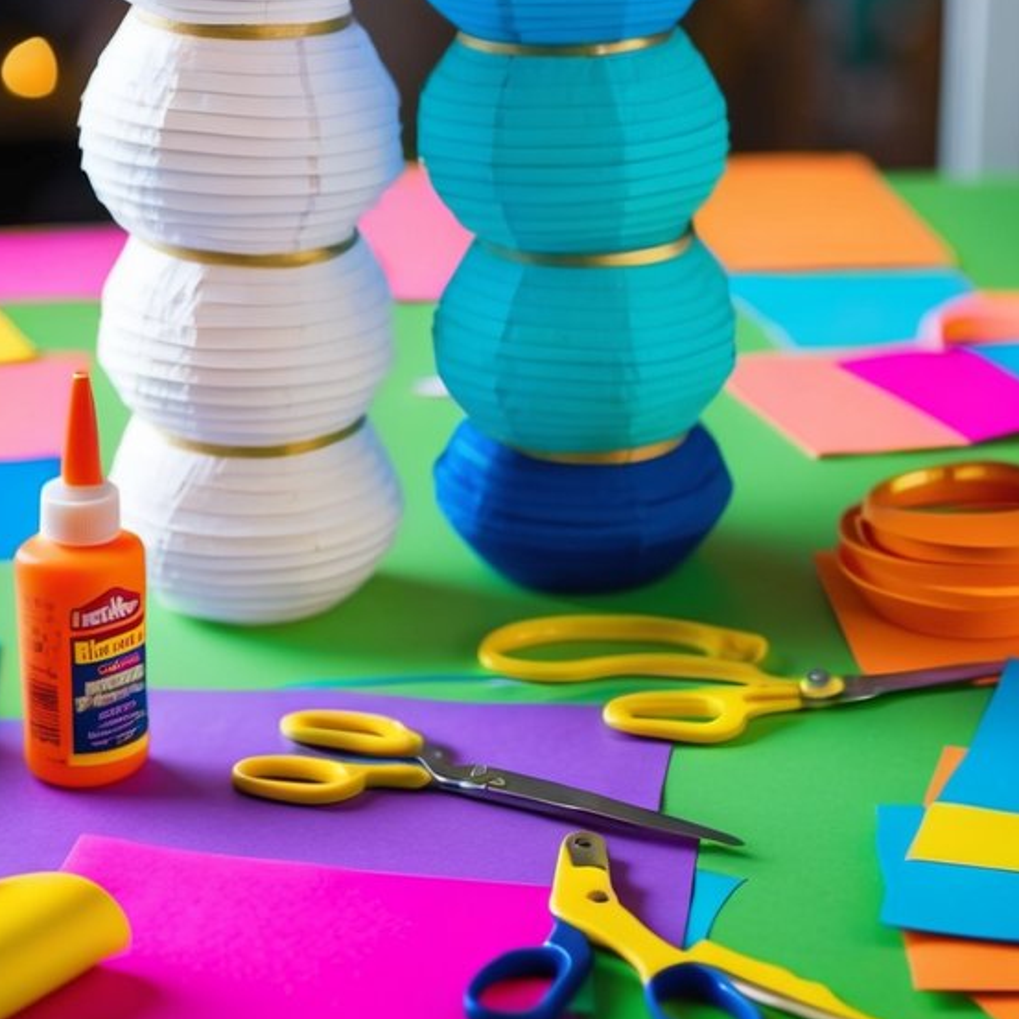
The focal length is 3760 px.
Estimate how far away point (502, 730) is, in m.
1.27
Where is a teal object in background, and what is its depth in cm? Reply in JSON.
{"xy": [573, 144], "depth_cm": 134.8}
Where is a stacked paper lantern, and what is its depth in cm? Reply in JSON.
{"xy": [247, 181], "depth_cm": 131.2}
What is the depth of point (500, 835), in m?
1.21
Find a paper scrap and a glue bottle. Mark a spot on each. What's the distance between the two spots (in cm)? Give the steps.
Paper scrap: at (284, 988), depth ~ 111.7 cm
Glue bottle: at (81, 620), depth ~ 122.1 cm
Offset in the image plane ~ 12.5 cm
Depth offset = 122.1 - 111.7 = 10.4 cm
Total distance = sqrt(offset in the image plane**2 + depth offset**2) = sqrt(12.5**2 + 10.4**2) = 16.3 cm
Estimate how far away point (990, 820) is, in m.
1.20
